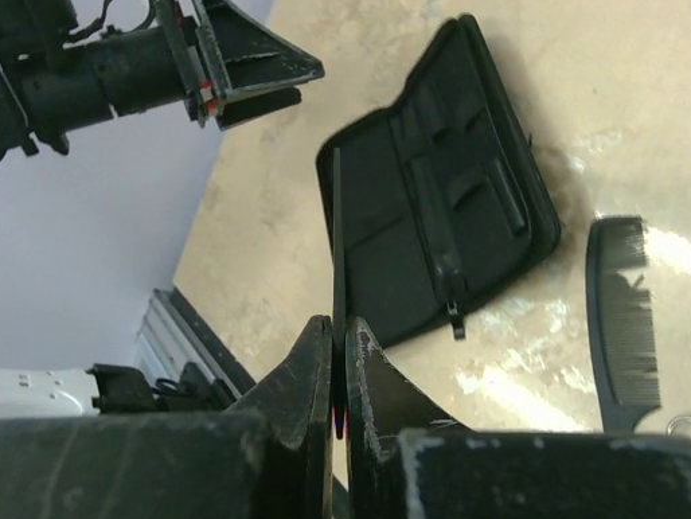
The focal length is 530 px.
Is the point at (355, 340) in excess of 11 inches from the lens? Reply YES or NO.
NO.
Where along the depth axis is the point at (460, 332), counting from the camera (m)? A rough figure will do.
0.39 meters from the camera.
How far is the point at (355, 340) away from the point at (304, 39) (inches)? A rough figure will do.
About 25 inches.
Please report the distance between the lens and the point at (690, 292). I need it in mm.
Roughly 286 millimeters from the viewpoint.
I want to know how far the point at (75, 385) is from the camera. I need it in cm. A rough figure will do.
51 centimeters or so.
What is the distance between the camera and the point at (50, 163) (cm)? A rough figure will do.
Close to 70 centimeters.
